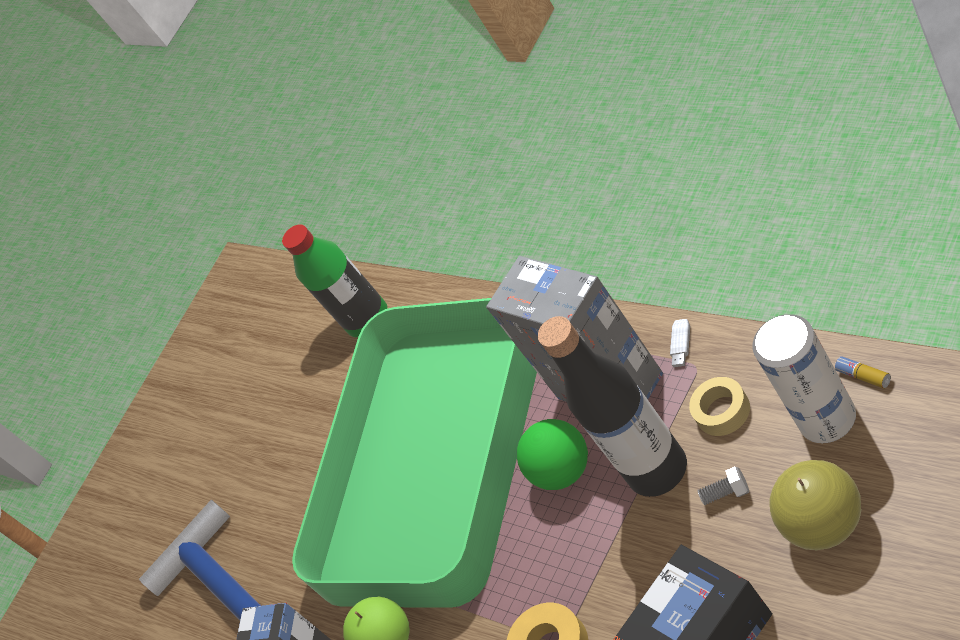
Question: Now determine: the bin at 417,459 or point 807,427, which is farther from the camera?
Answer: The bin at 417,459.

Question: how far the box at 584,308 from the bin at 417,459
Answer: I'd say 0.29 m.

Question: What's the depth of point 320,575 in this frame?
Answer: Roughly 1.63 m from the viewpoint.

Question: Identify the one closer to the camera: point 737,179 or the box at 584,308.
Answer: The nearer one is the box at 584,308.

